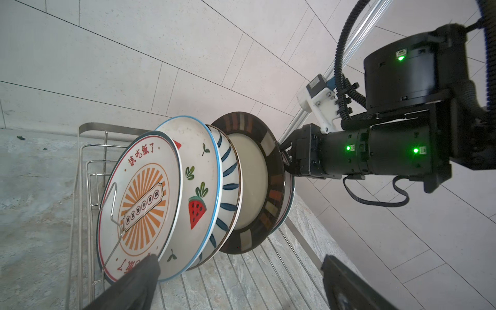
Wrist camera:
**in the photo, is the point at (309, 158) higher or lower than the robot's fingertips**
higher

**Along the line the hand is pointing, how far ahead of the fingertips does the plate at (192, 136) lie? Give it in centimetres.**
18cm

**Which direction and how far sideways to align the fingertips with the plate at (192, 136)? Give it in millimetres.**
65mm to the left

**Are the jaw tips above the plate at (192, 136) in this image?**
no

